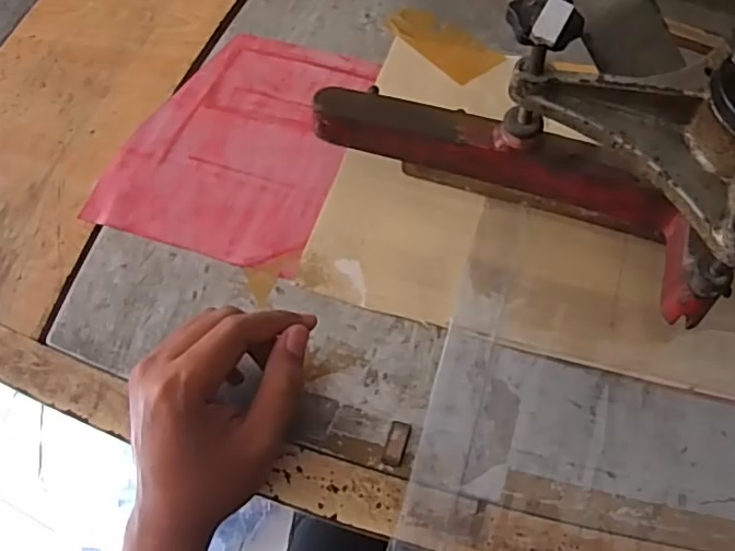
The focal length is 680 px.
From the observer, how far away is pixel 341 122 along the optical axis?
1.350 ft

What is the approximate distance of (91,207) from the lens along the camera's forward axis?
0.454m

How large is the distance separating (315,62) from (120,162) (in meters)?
0.167

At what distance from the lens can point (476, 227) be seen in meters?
0.426

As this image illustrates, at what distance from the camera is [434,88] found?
1.560ft

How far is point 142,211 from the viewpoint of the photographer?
45.0 cm

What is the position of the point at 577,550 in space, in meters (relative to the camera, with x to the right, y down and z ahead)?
(0.114, 0.155, 0.342)

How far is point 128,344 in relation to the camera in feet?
1.332

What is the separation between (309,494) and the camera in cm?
36.7

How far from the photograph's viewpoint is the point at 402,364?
1.288ft

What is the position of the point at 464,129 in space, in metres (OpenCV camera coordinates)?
(0.056, -0.086, 0.390)

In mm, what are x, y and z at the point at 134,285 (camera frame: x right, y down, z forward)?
(-153, 7, 423)

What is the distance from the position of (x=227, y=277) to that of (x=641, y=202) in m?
0.259

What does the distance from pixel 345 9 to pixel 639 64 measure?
270mm

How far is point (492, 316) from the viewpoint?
39.8 centimetres
